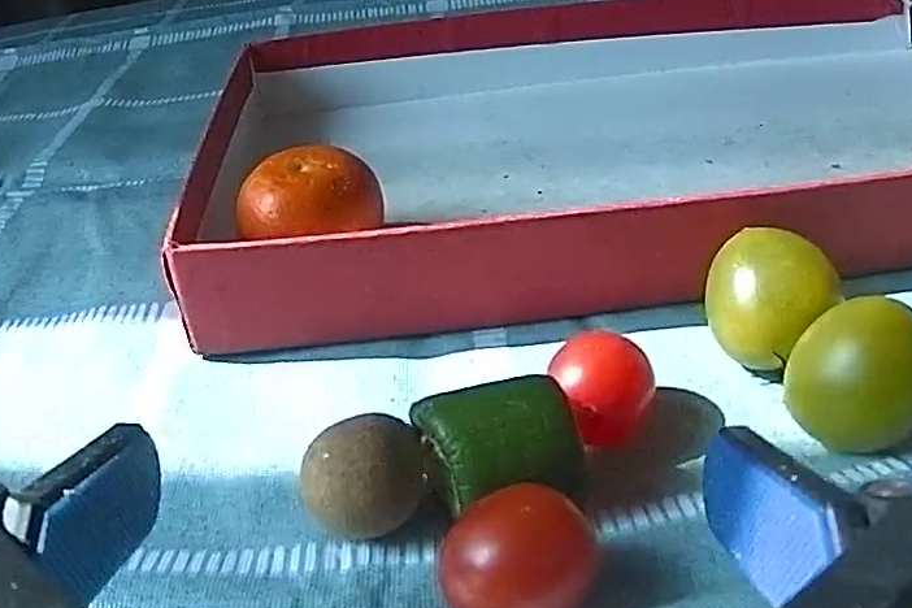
How far should the jaws open to grab the brown round fruit @ (361, 476) in millimeters? Format: JSON
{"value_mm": 25}

depth from camera for the red shallow box @ (563, 159)
In millimeters, please. Format: JSON
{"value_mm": 348}

Estimate the camera's range to the red tomato @ (520, 564). In millimeters, please. Format: JSON
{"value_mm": 152}

